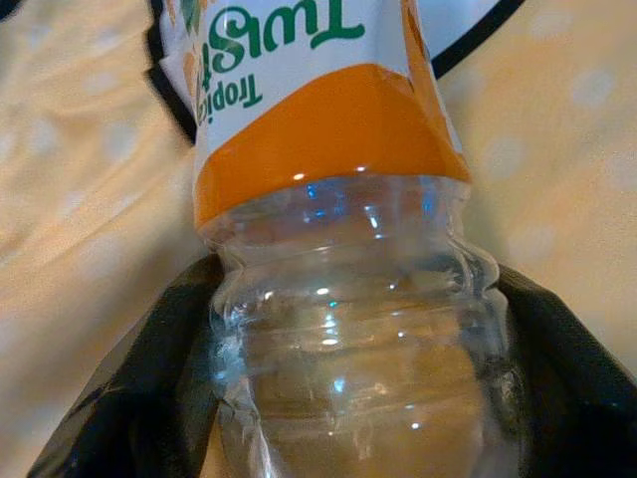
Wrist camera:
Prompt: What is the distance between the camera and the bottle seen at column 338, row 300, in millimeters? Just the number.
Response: 70

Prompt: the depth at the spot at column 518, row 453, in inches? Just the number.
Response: 3

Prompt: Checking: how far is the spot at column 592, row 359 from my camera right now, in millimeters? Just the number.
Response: 62

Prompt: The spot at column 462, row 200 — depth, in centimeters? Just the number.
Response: 8

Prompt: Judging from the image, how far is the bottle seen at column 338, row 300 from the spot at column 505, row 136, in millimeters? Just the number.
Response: 78

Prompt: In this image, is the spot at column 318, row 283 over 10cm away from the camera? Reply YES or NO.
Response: NO

